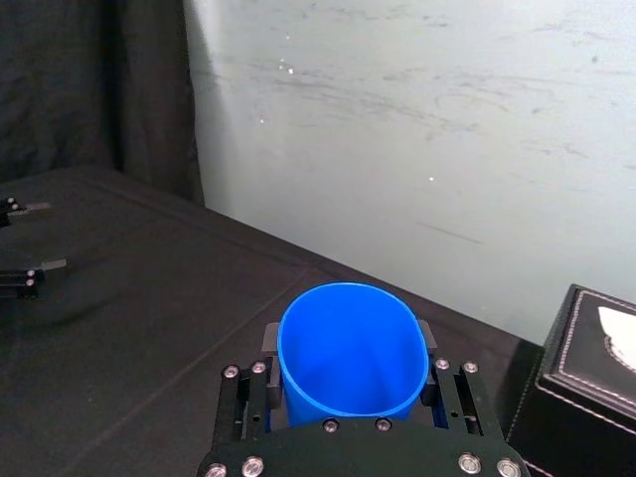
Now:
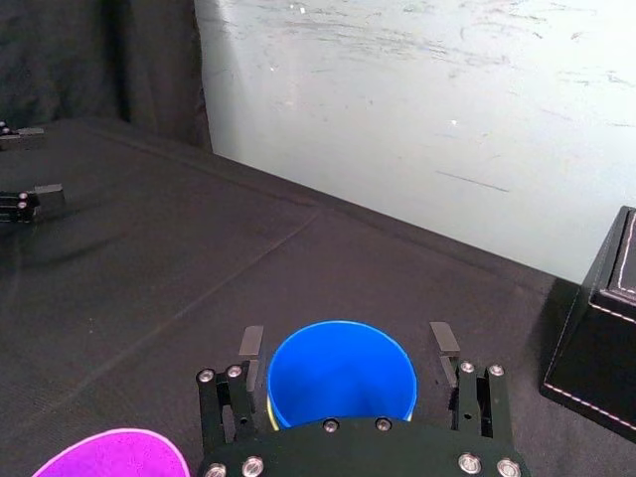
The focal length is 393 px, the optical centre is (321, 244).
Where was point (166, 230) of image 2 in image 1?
[160, 290]
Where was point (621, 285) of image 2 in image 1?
[563, 369]
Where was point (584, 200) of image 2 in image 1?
[551, 255]
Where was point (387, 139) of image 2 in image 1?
[369, 191]
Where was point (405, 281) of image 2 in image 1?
hidden
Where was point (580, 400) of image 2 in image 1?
[536, 467]
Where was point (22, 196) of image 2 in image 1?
[30, 273]
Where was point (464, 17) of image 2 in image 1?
[438, 88]
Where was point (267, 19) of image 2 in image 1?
[258, 76]
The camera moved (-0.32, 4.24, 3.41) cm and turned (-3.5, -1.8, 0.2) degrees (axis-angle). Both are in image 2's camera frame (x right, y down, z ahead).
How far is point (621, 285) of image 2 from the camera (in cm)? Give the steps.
Match in image 1: (563, 369)
Lens distortion: small
With the camera's turn undone = (563, 369) rotated by (3.5, 1.8, -0.2) degrees = (576, 344)
Disparity in y = 344 − 285 = 59 px
Pixels from centre = 344 − 244 = 100 px
Depth = (focal length × move down − pixels from centre × move ahead) / disparity = (393 × 4.24 − 100 × 3.41) / 59 = (1666.32 − 341) / 59 = 1325.32 / 59 = 22.5 cm
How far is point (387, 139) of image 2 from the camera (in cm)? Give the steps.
Match in image 1: (369, 191)
Lens distortion: small
With the camera's turn undone = (369, 191) rotated by (3.5, 1.8, -0.2) degrees = (382, 166)
Disparity in y = 166 − 139 = 27 px
Pixels from centre = 166 − 244 = -78 px
Depth = (focal length × move down − pixels from centre × move ahead) / disparity = (393 × 4.24 − (-78) × 3.41) / 27 = (1666.32 − (-265.98)) / 27 = 1932.3 / 27 = 71.6 cm
